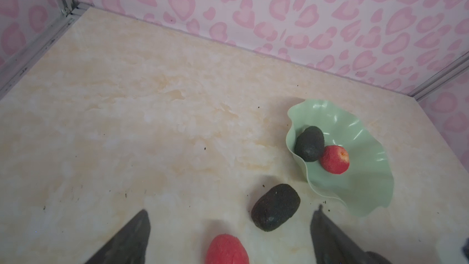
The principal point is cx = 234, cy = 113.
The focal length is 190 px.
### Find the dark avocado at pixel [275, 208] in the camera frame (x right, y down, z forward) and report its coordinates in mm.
(70, 133, 283)

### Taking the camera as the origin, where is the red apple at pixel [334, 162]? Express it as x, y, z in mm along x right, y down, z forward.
(208, 89, 369)

